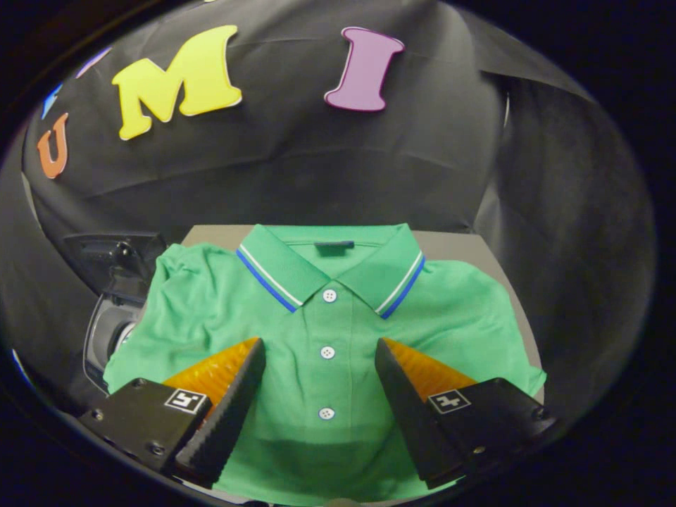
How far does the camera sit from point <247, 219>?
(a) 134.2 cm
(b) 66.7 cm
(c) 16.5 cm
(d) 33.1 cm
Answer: b
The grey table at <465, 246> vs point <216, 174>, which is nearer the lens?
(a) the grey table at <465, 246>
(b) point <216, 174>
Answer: a
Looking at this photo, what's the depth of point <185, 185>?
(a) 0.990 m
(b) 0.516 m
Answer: b
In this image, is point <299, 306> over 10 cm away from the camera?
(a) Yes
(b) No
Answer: a
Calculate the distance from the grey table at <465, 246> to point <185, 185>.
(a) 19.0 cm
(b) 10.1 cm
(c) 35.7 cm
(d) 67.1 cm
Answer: d
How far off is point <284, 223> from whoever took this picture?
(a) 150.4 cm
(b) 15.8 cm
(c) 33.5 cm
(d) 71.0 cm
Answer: d
